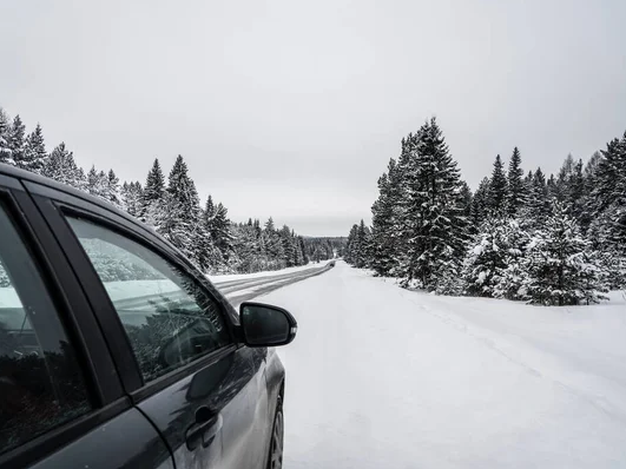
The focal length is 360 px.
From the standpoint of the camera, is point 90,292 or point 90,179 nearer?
point 90,292

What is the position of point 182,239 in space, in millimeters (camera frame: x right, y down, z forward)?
(-12490, 509, 34174)

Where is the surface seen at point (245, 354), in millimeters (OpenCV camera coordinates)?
(-382, 680, 2036)

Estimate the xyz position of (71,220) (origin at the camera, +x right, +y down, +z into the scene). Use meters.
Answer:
(-0.74, -0.04, 1.09)

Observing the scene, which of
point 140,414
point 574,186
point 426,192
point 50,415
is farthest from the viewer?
point 574,186

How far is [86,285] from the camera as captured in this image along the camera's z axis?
104cm

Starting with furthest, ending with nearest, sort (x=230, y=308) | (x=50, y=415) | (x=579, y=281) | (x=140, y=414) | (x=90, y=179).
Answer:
1. (x=90, y=179)
2. (x=579, y=281)
3. (x=230, y=308)
4. (x=140, y=414)
5. (x=50, y=415)

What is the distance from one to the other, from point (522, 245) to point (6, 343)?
18.5 meters

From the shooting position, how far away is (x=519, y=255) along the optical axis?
49.0ft

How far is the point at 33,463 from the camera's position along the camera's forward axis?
70 centimetres

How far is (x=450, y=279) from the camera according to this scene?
18755 mm

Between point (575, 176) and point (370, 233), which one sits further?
point (575, 176)

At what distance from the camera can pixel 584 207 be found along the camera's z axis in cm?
4898

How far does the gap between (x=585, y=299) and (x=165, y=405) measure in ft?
45.4

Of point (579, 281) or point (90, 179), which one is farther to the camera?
point (90, 179)

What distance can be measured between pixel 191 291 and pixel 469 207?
52767mm

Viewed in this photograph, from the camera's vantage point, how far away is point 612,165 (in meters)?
45.0

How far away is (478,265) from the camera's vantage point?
16583mm

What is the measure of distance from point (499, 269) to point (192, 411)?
53.6 feet

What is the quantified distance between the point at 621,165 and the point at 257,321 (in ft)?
191

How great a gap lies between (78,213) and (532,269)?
45.3 ft

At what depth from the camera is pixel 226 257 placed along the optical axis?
49141 millimetres

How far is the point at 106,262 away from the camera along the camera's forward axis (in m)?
1.22
